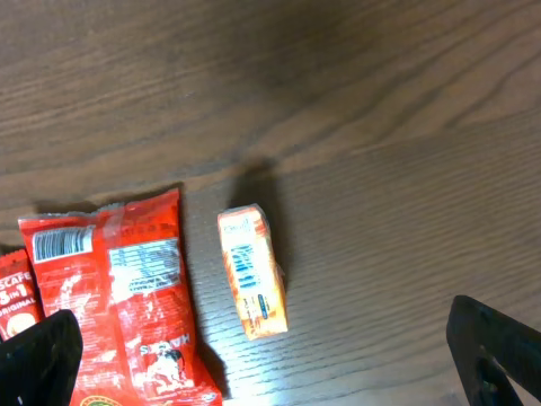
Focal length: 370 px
Which half of the photo, right or left, would you crop off to get rid of the red pouch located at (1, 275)?
left
Starting at the middle of the photo, does the path to the red pouch head away from or towards the right border?
away from
